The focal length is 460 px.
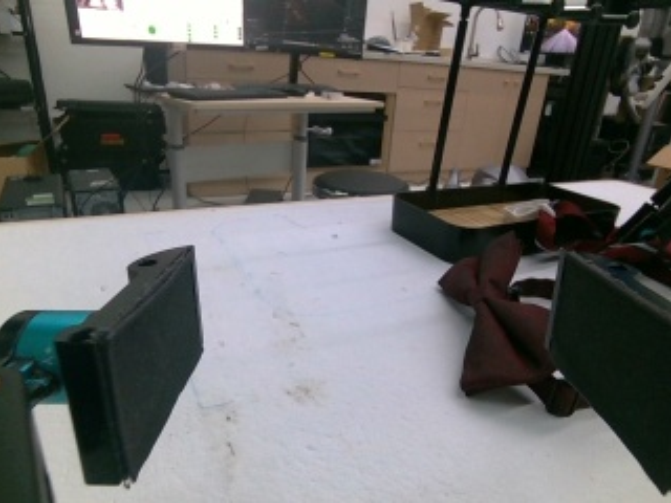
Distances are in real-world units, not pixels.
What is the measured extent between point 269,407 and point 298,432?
0.061 feet

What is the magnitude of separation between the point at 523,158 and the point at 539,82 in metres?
0.542

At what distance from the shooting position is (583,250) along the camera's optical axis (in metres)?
0.386

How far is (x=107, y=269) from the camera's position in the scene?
0.975 feet

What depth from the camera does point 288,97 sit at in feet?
5.501

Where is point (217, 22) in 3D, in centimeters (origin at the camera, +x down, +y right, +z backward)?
(-82.7, -42.8, -162.6)

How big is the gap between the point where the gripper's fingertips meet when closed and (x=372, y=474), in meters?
0.087

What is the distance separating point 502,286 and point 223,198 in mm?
2514

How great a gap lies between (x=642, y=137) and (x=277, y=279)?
3729 mm

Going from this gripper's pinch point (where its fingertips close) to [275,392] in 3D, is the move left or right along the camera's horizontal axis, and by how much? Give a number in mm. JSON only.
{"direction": "left", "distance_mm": 34}

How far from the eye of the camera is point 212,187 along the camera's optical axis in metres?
2.651

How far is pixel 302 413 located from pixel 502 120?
3.366 metres

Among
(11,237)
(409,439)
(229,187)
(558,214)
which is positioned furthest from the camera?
(229,187)

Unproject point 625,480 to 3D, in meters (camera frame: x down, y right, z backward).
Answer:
(0.084, 0.106, -0.167)

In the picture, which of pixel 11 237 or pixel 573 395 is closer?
pixel 573 395

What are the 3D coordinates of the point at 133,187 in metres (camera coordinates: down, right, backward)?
(-0.364, -1.154, -2.570)

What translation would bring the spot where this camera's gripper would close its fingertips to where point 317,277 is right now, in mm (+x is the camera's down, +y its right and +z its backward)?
(10, -20, -193)

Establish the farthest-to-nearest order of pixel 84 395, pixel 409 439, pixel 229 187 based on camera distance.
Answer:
pixel 229 187 > pixel 409 439 > pixel 84 395

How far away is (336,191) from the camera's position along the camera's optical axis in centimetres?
137.7

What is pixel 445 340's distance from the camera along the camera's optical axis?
0.808ft

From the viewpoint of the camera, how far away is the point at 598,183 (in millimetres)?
648

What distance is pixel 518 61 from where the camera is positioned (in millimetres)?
3128

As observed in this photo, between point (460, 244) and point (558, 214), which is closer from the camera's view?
point (460, 244)

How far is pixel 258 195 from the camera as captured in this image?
2542mm

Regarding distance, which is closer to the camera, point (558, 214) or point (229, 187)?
point (558, 214)

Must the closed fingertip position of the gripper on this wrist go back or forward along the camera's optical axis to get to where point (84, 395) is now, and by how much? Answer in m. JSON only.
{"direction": "back", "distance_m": 0.050}

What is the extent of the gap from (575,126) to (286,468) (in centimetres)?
249.7
